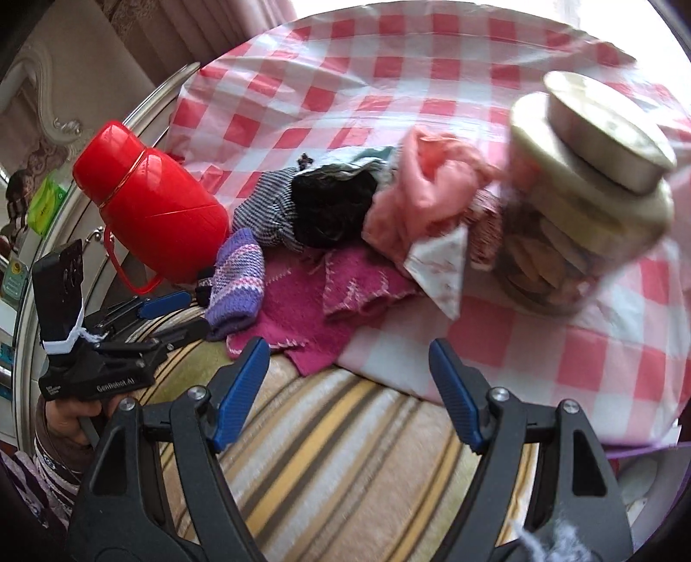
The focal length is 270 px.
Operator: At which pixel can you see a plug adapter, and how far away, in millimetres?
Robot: No plug adapter in view.
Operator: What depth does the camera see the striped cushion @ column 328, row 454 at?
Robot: Roughly 139 mm.
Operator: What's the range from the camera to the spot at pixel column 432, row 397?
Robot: Roughly 189 mm.
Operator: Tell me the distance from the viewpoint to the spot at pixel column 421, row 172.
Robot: Roughly 180 mm.
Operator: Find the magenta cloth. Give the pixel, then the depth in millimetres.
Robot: column 302, row 311, 244 mm
